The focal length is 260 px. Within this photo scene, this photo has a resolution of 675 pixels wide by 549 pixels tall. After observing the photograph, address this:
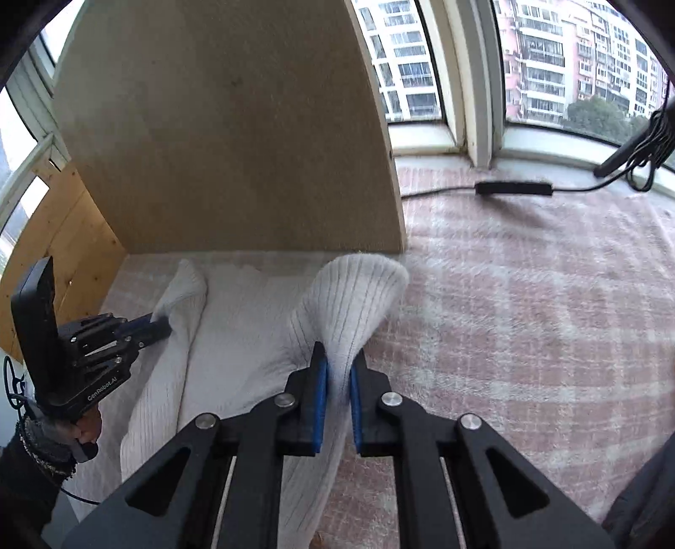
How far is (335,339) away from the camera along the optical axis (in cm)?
10.7

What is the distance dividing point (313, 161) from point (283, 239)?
3.27 inches

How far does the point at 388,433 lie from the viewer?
2.63 inches

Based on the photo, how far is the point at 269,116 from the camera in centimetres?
14.6

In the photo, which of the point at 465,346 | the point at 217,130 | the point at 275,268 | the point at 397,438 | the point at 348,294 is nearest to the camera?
the point at 397,438

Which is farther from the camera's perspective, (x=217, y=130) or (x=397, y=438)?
(x=217, y=130)

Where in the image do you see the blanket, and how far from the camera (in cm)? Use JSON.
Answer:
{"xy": [527, 317], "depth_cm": 12.6}

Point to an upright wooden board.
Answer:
[236,148]

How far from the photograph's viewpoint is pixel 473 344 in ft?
0.440

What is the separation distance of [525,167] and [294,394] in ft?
0.811

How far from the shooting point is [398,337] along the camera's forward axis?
0.155 m

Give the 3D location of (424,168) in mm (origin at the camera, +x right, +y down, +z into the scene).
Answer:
(80, -104, 212)

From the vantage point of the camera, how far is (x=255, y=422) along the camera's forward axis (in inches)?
2.54

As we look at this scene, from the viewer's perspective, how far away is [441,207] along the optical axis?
186 mm

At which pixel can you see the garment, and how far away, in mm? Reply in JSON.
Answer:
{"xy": [236, 338], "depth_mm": 194}

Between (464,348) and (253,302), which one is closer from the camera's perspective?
(464,348)

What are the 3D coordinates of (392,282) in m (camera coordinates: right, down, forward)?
(0.026, 0.000, 0.119)

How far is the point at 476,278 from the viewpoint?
0.151 metres

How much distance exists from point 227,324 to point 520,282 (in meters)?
0.226
